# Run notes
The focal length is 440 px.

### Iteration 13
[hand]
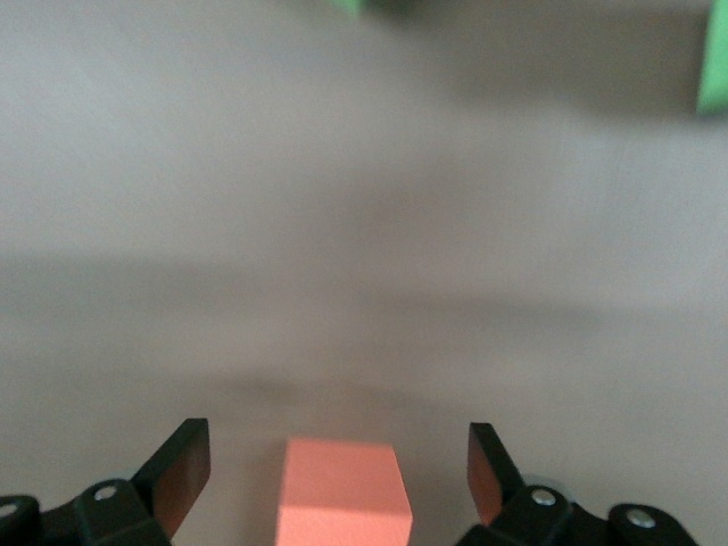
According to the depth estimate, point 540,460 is 26.3 cm from the camera.
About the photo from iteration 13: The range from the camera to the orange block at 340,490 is 19.8 cm.

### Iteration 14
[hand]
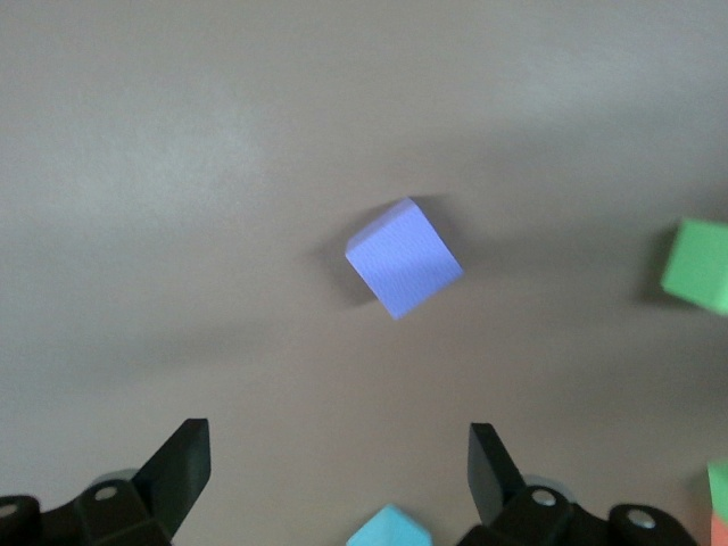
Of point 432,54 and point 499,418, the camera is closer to point 432,54.
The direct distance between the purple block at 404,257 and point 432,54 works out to 15.6 cm.
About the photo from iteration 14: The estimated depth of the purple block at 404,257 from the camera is 30.5 cm.
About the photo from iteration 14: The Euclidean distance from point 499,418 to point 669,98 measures 30.1 cm.
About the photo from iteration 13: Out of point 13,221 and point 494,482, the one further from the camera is point 13,221.
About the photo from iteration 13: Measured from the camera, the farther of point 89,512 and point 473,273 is point 473,273.
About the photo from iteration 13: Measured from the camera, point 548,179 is 23.6 cm away.
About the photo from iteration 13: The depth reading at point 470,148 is 23.0 cm.
